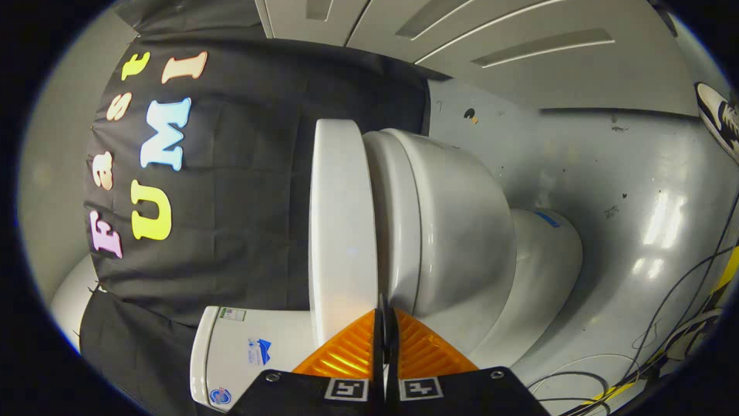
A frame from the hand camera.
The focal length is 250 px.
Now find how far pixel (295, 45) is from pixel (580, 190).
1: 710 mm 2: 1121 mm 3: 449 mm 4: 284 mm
2
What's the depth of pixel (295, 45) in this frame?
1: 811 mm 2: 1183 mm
1
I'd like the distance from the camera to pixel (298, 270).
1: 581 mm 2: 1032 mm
2
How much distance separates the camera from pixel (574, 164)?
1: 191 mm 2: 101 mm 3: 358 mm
3
